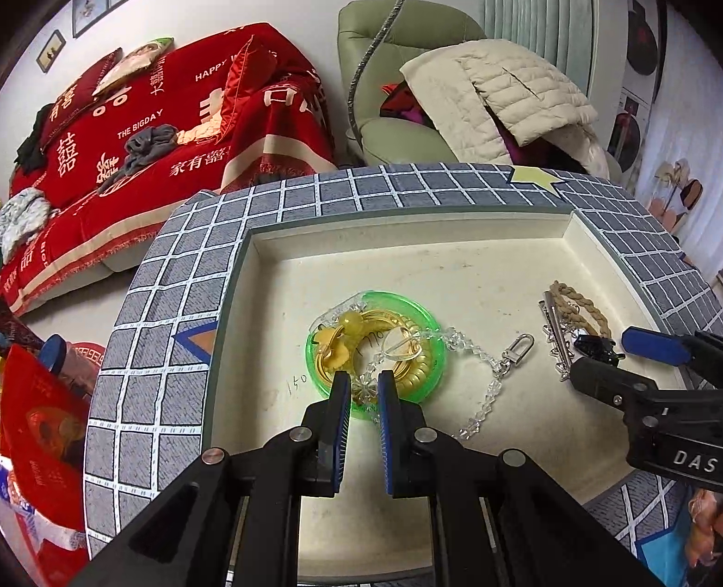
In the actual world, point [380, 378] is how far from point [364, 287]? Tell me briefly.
Straight line: 3.7 inches.

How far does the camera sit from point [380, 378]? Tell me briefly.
Looks like 4.3 inches.

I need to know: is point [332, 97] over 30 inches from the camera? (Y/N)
Y

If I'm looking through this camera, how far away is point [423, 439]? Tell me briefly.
Roughly 2.8 inches from the viewpoint.

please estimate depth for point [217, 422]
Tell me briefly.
Maybe 4.4 inches.

